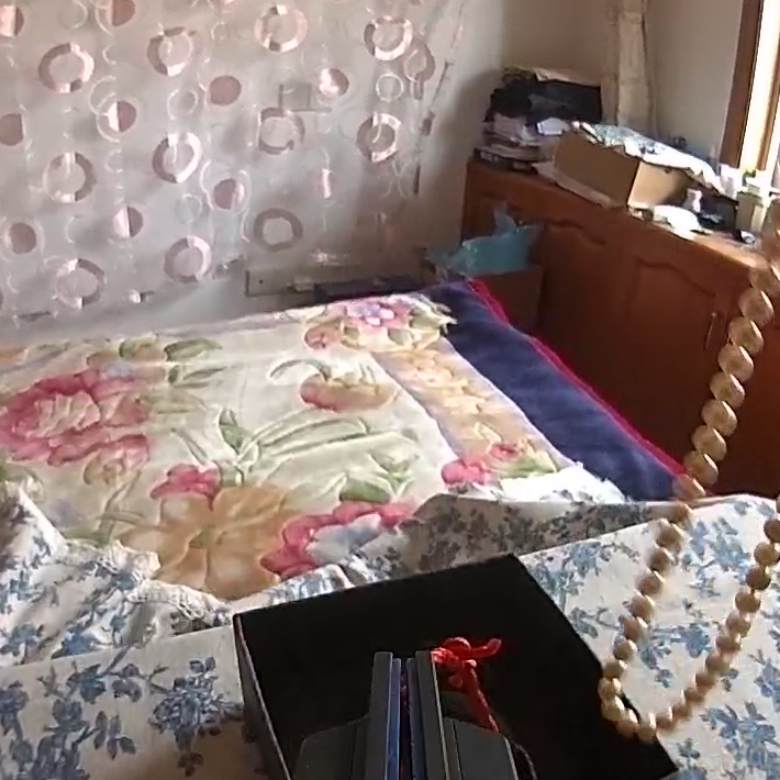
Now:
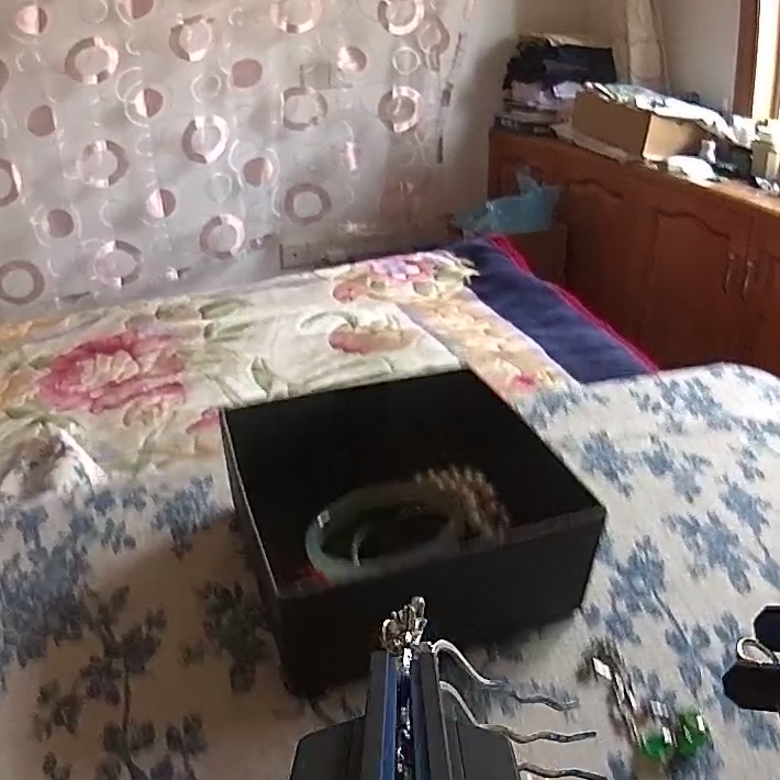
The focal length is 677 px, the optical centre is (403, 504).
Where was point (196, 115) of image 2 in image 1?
[169, 133]
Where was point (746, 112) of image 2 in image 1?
[734, 162]
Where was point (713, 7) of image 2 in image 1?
[708, 51]
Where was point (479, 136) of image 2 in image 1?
[457, 168]
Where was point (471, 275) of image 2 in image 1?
[448, 323]
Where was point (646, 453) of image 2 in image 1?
[682, 627]
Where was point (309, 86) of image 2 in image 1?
[287, 107]
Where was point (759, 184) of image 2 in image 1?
[744, 237]
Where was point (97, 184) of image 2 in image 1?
[63, 198]
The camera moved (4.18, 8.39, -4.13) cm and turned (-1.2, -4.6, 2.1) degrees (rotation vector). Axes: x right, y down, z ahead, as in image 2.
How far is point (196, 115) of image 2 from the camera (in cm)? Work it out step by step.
In image 1: (169, 133)
Lens distortion: too large to triangulate
Estimated depth ≈ 168.6 cm
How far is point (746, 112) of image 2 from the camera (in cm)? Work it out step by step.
In image 1: (734, 162)
Lens distortion: too large to triangulate
Estimated depth ≈ 155.5 cm
